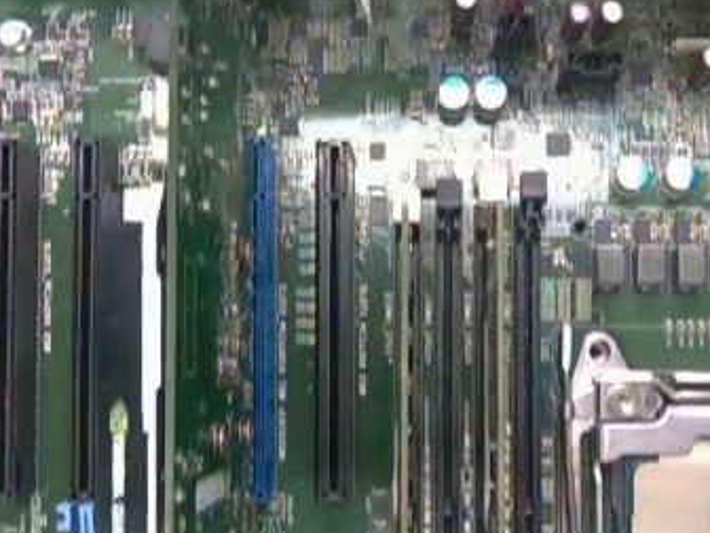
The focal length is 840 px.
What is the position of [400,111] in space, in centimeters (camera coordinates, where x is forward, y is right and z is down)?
(22.4, 1.2, -4.0)

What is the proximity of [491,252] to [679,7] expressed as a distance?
0.083 m

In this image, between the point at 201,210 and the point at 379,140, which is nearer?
the point at 201,210

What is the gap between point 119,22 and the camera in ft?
0.766

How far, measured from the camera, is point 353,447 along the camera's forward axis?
21.0 centimetres

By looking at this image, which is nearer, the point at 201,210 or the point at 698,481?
the point at 201,210

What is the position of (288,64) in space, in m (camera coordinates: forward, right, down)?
(0.228, -0.017, -0.052)

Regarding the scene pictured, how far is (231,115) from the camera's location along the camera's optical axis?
0.620 ft

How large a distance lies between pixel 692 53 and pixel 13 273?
181mm

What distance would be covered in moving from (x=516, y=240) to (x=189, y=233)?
3.47 inches

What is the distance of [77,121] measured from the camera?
23.1 centimetres

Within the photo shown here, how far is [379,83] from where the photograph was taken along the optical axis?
22.5 cm

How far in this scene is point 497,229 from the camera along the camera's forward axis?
0.683ft

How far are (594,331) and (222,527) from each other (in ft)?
0.341

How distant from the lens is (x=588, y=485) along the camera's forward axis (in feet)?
0.667

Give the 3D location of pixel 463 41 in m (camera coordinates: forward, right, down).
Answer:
(0.224, 0.029, -0.058)

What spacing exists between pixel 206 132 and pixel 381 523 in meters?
0.105

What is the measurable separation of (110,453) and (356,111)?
0.114 meters

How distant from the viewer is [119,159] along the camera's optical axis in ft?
0.749

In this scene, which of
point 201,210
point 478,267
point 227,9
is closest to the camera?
point 201,210

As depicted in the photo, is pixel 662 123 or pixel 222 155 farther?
pixel 662 123

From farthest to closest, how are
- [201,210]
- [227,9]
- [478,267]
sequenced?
[478,267] > [227,9] > [201,210]

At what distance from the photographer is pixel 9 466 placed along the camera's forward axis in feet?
0.698
